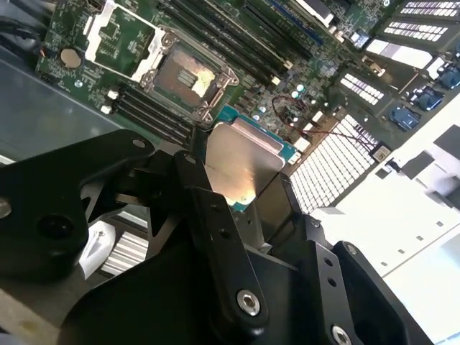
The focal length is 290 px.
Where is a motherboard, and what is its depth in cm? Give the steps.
Pixel: (176, 60)
Edges: (37, 72), (338, 72)
Size in pixels = 338 - 37 = 301 px
Real size ≈ 34.1 cm
Depth = focal length · real size / size in pixels = 290 · 34.1 / 301 = 32.9 cm
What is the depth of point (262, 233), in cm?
13.9
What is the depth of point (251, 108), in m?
0.342
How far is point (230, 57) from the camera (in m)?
0.310
